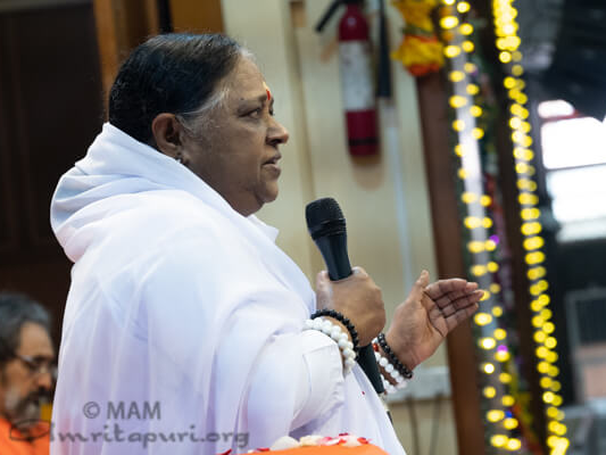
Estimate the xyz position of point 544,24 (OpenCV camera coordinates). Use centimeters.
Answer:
(124, -104, 967)

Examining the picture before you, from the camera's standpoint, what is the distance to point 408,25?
682cm

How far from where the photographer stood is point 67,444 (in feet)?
8.02

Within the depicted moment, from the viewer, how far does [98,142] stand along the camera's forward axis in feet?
8.87

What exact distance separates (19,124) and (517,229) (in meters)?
2.68

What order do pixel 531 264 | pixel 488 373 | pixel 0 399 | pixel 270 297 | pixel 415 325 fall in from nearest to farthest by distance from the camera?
1. pixel 270 297
2. pixel 415 325
3. pixel 0 399
4. pixel 488 373
5. pixel 531 264

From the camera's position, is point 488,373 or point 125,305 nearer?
point 125,305

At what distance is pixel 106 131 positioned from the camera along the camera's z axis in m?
2.71

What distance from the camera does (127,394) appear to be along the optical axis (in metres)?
2.33

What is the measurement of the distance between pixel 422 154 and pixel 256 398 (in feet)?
16.9

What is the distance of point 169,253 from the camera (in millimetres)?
2290

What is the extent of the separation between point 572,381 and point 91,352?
12155 millimetres

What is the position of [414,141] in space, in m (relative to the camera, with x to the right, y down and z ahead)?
(0.43, -0.33, 7.29)

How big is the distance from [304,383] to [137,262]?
0.27m

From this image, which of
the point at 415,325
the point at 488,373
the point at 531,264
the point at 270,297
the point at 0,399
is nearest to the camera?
the point at 270,297

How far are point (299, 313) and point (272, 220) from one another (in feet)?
14.8

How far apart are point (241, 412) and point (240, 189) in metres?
0.60

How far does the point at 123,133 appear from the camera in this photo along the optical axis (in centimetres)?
266

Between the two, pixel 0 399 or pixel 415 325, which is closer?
pixel 415 325

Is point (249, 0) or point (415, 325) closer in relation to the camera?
point (415, 325)

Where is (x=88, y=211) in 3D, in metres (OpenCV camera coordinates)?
(-0.29, -0.02, 2.56)

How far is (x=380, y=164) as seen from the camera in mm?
7338

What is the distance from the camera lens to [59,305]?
992 centimetres
